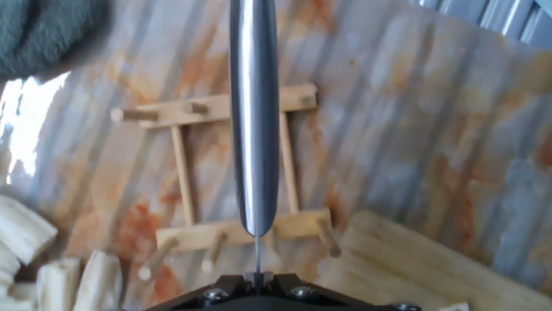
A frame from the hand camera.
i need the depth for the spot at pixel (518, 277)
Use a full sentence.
The distance between the lens and the spot at pixel (518, 277) is 0.435 m.
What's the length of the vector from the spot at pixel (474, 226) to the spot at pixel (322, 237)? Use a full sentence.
The estimated distance from the spot at pixel (322, 237) to the spot at pixel (474, 226) is 0.143 m.
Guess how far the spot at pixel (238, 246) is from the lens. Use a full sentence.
Relative to the camera, the spot at pixel (238, 246) sits at a depth of 0.425 m.
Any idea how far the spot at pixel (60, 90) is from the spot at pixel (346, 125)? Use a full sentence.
The spot at pixel (346, 125) lies at a distance from the spot at pixel (60, 90) of about 0.258 m.
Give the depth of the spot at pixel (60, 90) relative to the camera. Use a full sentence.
The estimated depth of the spot at pixel (60, 90) from the camera is 0.408 m.
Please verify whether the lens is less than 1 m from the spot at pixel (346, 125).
Yes.
